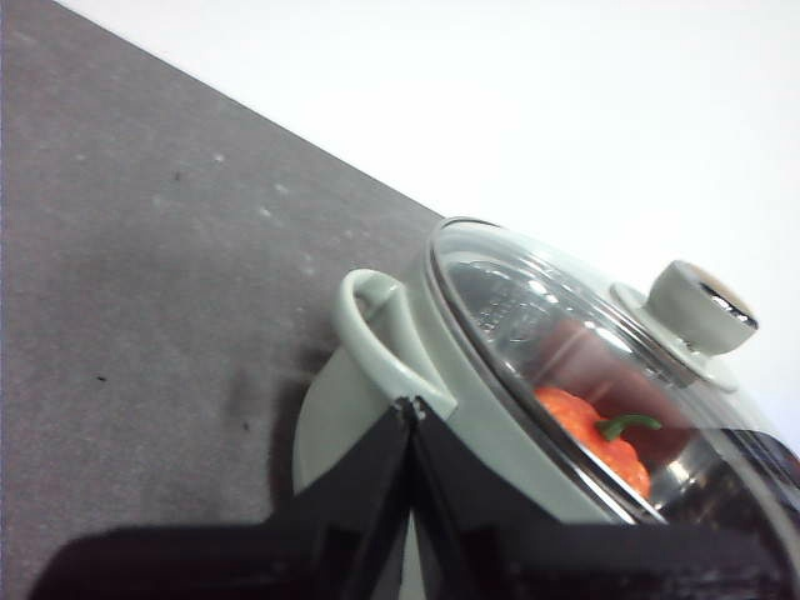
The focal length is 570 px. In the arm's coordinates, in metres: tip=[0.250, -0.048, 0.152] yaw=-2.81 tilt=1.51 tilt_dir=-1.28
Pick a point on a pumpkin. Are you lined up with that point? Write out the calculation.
Pumpkin: at (594, 431)
Where the gripper would land if lowered vertically: below the image
Gap right in the image ≈ 0.143 m
Gap up in the image ≈ 0.136 m
Image right, in the arm's axes = (cos(yaw), sin(yaw)) = (cos(-2.81), sin(-2.81)) = (-0.946, -0.326)
Image up, in the arm's axes = (-sin(yaw), cos(yaw)) = (0.326, -0.946)
Move = gap right · image right + gap up · image up = 0.143 · (-0.946, -0.326) + 0.136 · (0.326, -0.946) = (-0.091, -0.175) m
Goal = tip + move = (0.250, -0.048) + (-0.091, -0.175) = (0.159, -0.223) m
Length of the move = √((-0.091)² + (-0.175)²) = 0.197 m
Lined up (within 0.02 m)? 0.197 ≥ 0.02, so no
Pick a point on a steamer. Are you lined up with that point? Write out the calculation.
Steamer: at (376, 376)
Where the gripper would land if lowered vertically: below the image
Gap right in the image ≈ 0.004 m
Gap up in the image ≈ 0.056 m
Image right, in the arm's axes = (cos(yaw), sin(yaw)) = (cos(-2.81), sin(-2.81)) = (-0.946, -0.326)
Image up, in the arm's axes = (-sin(yaw), cos(yaw)) = (0.326, -0.946)
Move = gap right · image right + gap up · image up = 0.004 · (-0.946, -0.326) + 0.056 · (0.326, -0.946) = (0.014, -0.054) m
Goal = tip + move = (0.250, -0.048) + (0.014, -0.054) = (0.264, -0.102) m
Length of the move = √(0.014² + (-0.054)²) = 0.056 m
Lined up (within 0.02 m)? 0.056 ≥ 0.02, so no
